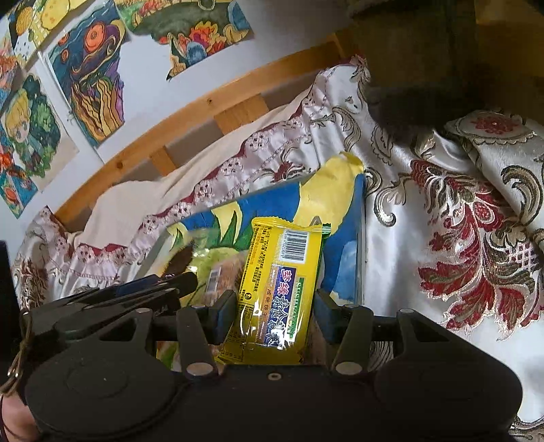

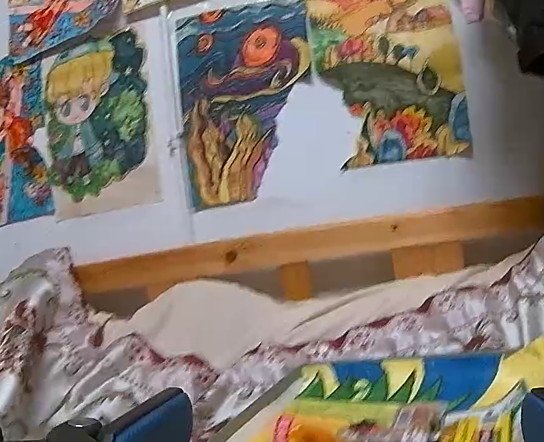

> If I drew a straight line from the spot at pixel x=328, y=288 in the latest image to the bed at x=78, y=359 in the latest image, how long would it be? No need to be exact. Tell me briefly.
Looks like 43 cm.
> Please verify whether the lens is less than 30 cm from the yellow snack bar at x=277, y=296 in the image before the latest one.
yes
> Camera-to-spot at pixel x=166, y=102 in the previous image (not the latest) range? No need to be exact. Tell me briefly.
Roughly 53 cm from the viewpoint.
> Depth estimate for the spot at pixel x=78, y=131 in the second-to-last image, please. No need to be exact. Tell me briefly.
52 cm.
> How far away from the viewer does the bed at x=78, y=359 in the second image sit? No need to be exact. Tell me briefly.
Looks like 74 cm.
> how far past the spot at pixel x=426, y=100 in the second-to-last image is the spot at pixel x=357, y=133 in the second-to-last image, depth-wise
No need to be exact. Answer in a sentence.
Depth difference is 13 cm.
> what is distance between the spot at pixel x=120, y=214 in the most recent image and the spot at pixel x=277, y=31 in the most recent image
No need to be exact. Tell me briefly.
approx 46 cm
